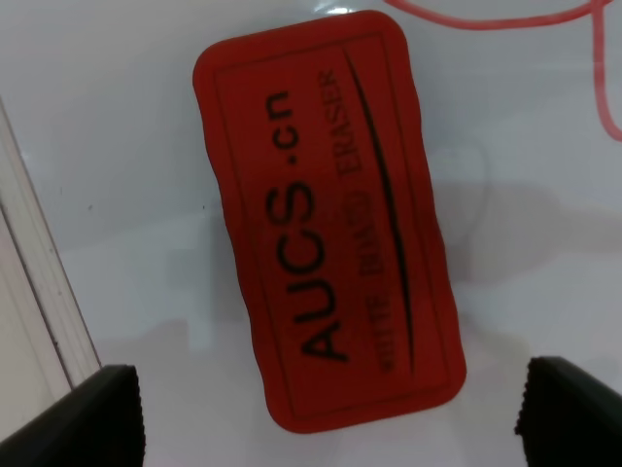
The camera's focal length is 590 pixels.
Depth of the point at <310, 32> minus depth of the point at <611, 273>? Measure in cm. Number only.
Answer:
-2.8
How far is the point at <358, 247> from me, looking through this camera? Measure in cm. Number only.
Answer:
16.0
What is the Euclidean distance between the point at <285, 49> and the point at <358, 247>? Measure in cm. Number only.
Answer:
5.5
